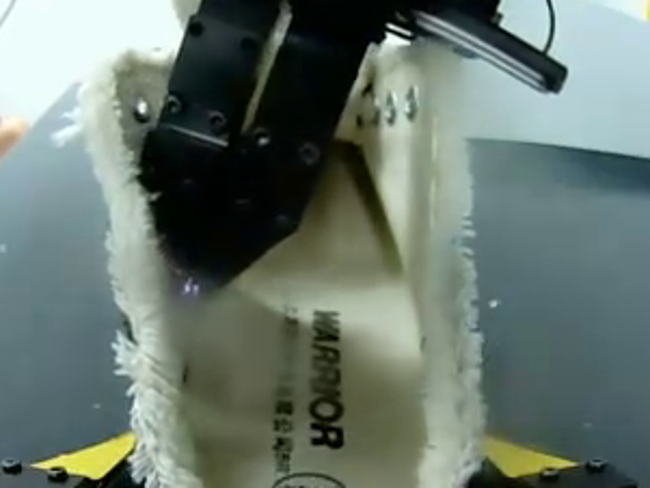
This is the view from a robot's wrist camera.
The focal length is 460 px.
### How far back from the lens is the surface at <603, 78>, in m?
0.337 m

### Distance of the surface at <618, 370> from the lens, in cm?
15.6 cm

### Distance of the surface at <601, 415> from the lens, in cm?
13.8 cm

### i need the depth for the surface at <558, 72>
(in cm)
9.9 cm

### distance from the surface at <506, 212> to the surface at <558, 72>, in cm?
16.6 cm

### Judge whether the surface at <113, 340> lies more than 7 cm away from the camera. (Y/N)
Y

